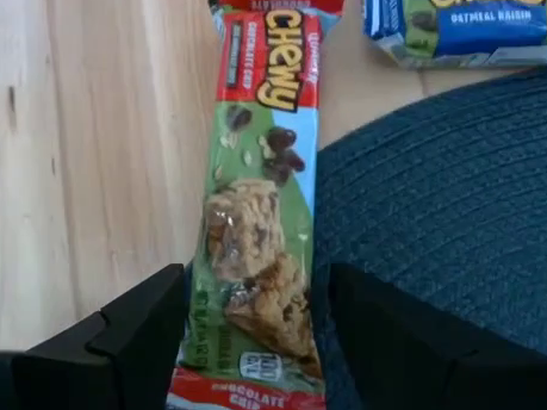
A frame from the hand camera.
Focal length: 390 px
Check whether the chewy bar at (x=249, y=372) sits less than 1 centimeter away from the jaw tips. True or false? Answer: false
